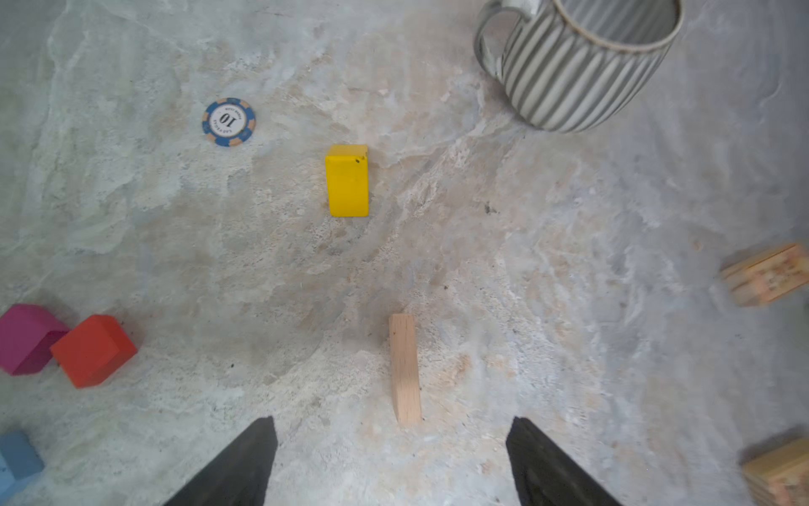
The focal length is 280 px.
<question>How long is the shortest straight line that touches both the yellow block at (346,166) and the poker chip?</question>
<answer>7 centimeters</answer>
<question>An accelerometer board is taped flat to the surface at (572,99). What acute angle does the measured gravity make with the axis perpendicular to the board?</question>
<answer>83 deg</answer>
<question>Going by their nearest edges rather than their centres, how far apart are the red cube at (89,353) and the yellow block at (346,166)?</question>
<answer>15 centimeters</answer>
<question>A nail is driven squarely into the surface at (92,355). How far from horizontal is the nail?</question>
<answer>89 deg</answer>
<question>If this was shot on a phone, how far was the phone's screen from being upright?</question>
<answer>73 deg</answer>
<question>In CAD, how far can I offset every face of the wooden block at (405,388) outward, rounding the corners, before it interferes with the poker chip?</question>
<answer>17 centimeters</answer>
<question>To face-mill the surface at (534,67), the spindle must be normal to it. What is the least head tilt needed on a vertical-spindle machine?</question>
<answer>83 deg</answer>
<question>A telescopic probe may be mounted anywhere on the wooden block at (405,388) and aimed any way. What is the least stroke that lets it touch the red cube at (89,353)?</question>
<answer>16 centimeters</answer>
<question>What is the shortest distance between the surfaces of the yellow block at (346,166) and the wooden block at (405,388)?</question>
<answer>8 centimeters</answer>
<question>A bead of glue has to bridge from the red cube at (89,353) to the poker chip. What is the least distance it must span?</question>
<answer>13 centimeters</answer>
